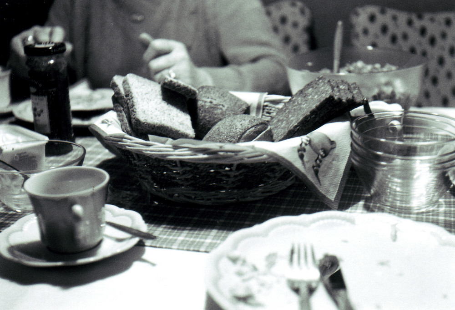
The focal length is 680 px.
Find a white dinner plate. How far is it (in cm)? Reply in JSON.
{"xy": [28, 115], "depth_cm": 115.9}
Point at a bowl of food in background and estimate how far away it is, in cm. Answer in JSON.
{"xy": [363, 72], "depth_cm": 107.0}
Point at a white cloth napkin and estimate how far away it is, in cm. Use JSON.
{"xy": [316, 159], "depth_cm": 86.0}
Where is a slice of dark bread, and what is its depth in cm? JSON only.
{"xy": [315, 107], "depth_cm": 89.8}
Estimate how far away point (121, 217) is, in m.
0.838
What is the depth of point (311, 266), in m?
0.732
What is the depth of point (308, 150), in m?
0.849
